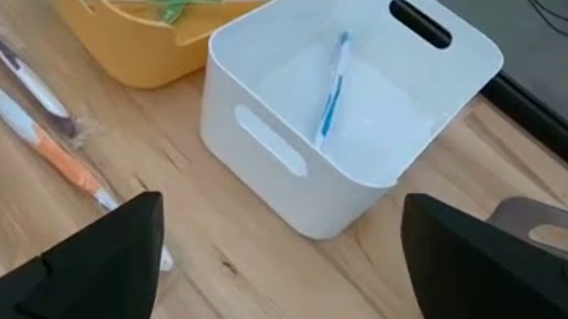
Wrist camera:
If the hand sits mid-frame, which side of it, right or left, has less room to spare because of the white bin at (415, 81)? Right
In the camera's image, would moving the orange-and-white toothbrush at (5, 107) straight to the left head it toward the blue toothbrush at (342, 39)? No
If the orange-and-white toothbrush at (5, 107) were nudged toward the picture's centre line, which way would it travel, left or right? Right
